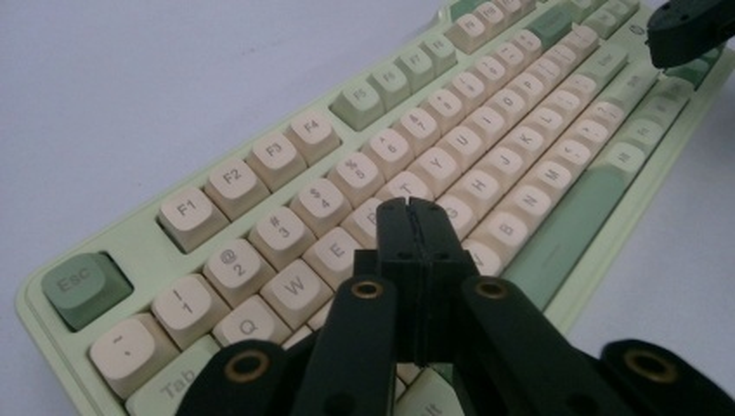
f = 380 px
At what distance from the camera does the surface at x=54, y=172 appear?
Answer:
Around 18.0 centimeters.
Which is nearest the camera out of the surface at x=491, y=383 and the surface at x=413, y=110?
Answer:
The surface at x=491, y=383.
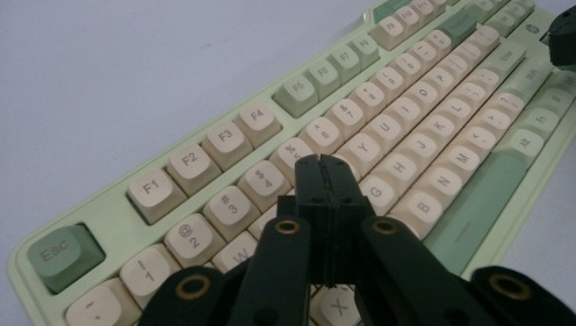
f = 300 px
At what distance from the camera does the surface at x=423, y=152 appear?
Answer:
Around 14.5 centimeters.
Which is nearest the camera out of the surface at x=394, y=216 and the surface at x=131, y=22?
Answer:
The surface at x=394, y=216.
